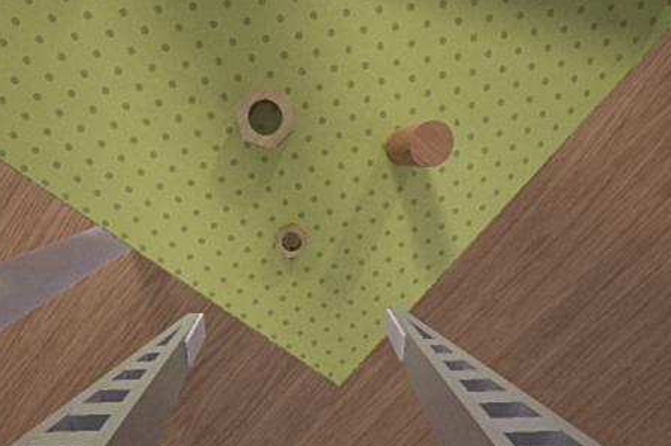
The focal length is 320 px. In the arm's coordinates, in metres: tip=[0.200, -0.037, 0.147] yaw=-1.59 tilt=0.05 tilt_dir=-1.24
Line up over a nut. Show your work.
Nut: pixel (291, 249)
Where the gripper would land: (288, 263)
Offset right in the image ~ 0.002 m
Offset up in the image ~ 0.010 m
Image right, in the arm's axes = (cos(yaw), sin(yaw)) = (cos(-1.59), sin(-1.59)) = (-0.019, -1.000)
Image up, in the arm's axes = (-sin(yaw), cos(yaw)) = (1.000, -0.019)
Move = offset right * image right + offset up * image up = 0.002 * (-0.019, -1.000) + 0.010 * (1.000, -0.019) = (0.010, -0.002) m
New position = tip + move = (0.200, -0.037) + (0.010, -0.002) = (0.210, -0.039) m
Distance to move = sqrt(0.010**2 + (-0.002)**2) = 0.010 m
Lined up to begin with (within 0.02 m)? 0.010 < 0.02, so yes
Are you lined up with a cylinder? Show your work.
Cylinder: pixel (419, 145)
Where the gripper would land: (288, 263)
Offset right in the image ~ 0.058 m
Offset up in the image ~ 0.063 m
Image right, in the arm's axes = (cos(yaw), sin(yaw)) = (cos(-1.59), sin(-1.59)) = (-0.019, -1.000)
Image up, in the arm's axes = (-sin(yaw), cos(yaw)) = (1.000, -0.019)
Move = offset right * image right + offset up * image up = 0.058 * (-0.019, -1.000) + 0.063 * (1.000, -0.019) = (0.062, -0.059) m
New position = tip + move = (0.200, -0.037) + (0.062, -0.059) = (0.262, -0.096) m
Distance to move = sqrt(0.062**2 + (-0.059)**2) = 0.086 m
Lined up (within 0.02 m)? 0.086 >= 0.02, so no
